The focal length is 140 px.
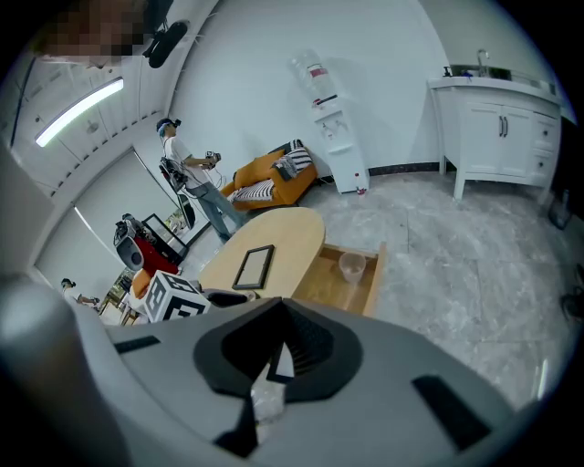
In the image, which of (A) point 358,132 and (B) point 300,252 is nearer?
(B) point 300,252

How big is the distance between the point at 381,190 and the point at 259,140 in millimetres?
1580

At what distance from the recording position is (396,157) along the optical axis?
100.4cm

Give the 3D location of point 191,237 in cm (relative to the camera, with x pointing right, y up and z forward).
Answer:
(-208.2, -10.7, 271.9)

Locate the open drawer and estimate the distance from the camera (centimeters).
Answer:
(314, 279), 41.3 centimeters

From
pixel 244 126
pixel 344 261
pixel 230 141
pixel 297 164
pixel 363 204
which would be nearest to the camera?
pixel 344 261

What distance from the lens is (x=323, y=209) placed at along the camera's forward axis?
1.261 m

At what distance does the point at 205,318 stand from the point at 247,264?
38.3cm

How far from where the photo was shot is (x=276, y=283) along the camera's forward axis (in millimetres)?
333

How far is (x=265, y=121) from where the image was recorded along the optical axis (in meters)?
1.394

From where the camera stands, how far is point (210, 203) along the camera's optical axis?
1.485m

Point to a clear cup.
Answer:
(351, 267)

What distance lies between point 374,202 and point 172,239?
3.293 m

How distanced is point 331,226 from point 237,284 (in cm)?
84.3

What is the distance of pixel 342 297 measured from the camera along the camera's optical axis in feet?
1.096

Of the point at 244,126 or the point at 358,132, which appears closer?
the point at 358,132

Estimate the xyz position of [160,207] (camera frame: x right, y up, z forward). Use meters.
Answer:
(-2.612, 0.528, 2.280)

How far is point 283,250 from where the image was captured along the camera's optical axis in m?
0.412

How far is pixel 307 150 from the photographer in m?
1.444
